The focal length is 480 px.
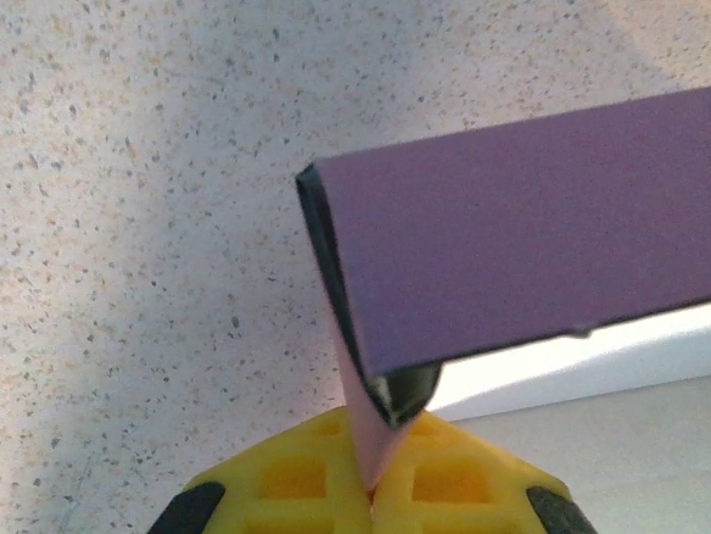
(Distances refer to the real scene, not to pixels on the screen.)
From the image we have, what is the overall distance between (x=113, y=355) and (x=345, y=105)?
16.3 centimetres

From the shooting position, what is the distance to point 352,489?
0.063 meters

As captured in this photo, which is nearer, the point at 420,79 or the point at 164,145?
the point at 164,145

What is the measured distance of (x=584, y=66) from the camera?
26.7cm

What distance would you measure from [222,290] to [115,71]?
0.111 m

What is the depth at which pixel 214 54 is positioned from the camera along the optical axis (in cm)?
22.4

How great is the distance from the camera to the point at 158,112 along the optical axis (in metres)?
0.220

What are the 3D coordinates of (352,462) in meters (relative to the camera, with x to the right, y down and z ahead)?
(0.000, 0.029, 0.070)

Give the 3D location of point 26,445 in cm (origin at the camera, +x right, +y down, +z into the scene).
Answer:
(-14.7, 8.0, 21.5)

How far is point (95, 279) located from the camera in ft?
0.715

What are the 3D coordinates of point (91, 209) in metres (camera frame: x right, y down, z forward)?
(-0.119, -0.026, 0.216)

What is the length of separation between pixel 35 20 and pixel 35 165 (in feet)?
0.207

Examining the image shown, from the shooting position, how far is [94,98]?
214 millimetres

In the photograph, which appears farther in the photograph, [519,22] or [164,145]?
[519,22]

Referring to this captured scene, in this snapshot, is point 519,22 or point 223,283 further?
point 519,22

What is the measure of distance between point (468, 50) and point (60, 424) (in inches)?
10.74

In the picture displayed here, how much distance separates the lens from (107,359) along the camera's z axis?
0.723ft

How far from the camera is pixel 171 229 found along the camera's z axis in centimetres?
22.4

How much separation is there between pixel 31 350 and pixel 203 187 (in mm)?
105

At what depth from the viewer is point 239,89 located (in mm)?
227

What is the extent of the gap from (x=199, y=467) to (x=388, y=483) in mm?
198
